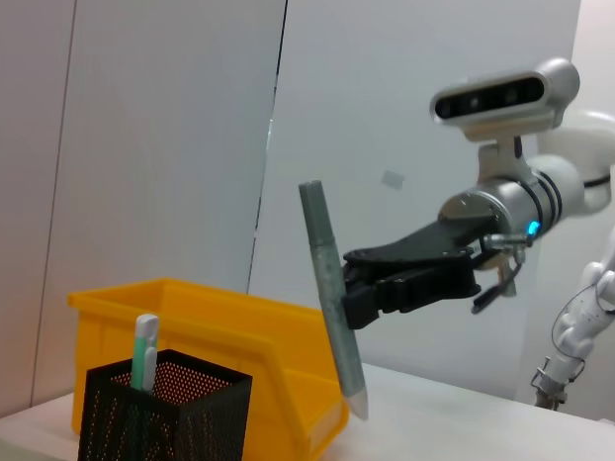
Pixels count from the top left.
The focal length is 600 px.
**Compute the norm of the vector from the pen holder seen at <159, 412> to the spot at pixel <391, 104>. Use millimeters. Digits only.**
613

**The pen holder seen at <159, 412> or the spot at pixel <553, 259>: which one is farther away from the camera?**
spot at pixel <553, 259>

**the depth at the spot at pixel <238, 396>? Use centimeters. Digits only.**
36.6

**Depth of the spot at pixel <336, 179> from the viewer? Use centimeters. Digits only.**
86.6

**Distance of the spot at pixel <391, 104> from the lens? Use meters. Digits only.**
0.838

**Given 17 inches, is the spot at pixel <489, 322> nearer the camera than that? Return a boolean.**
False

